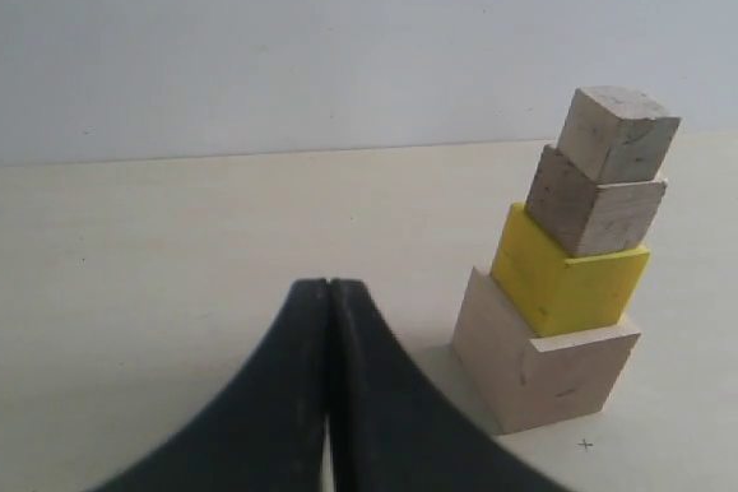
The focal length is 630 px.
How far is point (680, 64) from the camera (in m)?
0.783
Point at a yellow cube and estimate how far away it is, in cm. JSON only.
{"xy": [566, 295], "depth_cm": 37.4}
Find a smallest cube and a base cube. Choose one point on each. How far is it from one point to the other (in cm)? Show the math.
Smallest cube: at (617, 133), depth ≈ 32.7 cm
Base cube: at (535, 381), depth ≈ 39.6 cm
Offset in the image plane ≈ 15.4 cm
Depth offset = 39.6 - 32.7 = 6.9 cm
Straight-line distance = √(offset in the image plane² + depth offset²) = √(15.4² + 6.9²) = 16.9 cm
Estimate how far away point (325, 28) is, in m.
0.630
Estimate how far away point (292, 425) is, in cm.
7.1
